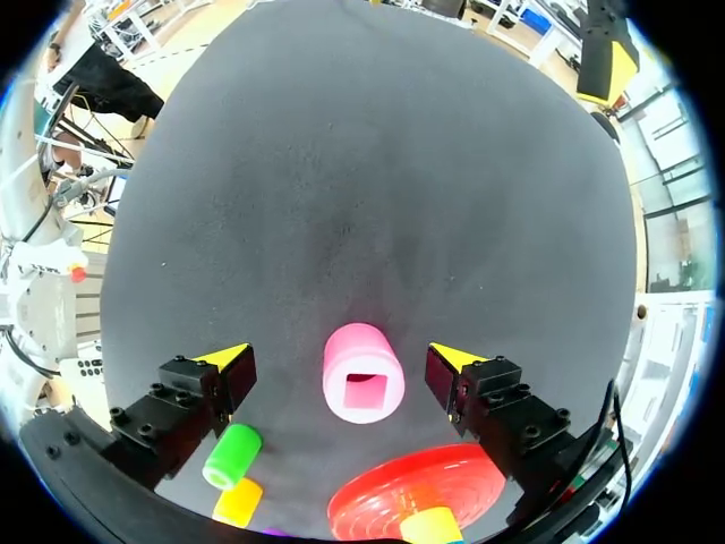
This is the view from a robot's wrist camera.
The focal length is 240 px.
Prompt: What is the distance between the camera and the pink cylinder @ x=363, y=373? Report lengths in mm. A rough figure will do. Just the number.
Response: 86

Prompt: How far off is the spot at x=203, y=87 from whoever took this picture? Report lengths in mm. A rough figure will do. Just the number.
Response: 150

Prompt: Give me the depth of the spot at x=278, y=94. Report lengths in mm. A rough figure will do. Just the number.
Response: 148

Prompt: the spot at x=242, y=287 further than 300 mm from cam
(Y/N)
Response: N

